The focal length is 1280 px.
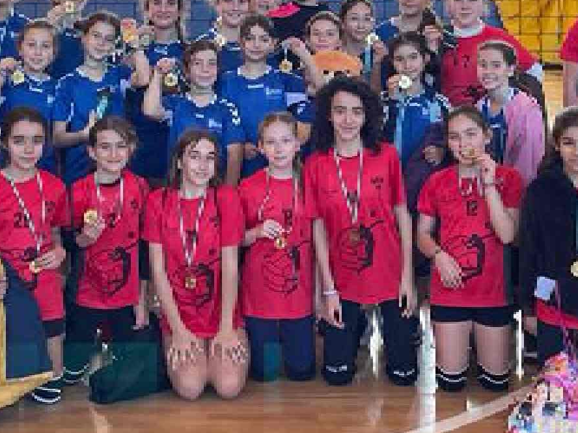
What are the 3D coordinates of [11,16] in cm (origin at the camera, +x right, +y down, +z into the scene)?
(-135, -97, 614)

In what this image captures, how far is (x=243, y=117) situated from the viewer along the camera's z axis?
581 cm

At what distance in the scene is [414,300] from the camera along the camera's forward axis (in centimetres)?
553

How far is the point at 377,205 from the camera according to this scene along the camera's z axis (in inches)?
216

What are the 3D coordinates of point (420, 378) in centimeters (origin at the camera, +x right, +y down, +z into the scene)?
(56, 69, 560)

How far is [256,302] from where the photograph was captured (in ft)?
18.0

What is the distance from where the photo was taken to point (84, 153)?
18.8ft

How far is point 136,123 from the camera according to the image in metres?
5.94

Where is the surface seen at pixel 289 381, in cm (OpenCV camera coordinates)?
(0, 70, 555)

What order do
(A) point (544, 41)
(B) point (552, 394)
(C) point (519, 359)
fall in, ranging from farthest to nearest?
(A) point (544, 41) → (C) point (519, 359) → (B) point (552, 394)

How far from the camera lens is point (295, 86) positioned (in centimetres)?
596

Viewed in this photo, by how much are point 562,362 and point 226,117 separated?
1.80 meters

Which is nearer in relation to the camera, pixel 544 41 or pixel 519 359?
pixel 519 359

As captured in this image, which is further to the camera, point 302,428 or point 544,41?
point 544,41

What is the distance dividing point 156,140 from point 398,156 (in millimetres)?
1174

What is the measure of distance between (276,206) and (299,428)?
0.96m

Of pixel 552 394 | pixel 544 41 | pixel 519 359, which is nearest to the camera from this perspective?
pixel 552 394

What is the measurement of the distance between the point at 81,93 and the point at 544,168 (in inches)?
81.2

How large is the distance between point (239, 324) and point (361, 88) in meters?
1.13

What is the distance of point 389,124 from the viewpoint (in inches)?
231

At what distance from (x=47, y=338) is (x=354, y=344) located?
1.29m

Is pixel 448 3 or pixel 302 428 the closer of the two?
pixel 302 428

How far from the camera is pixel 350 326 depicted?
18.2 feet
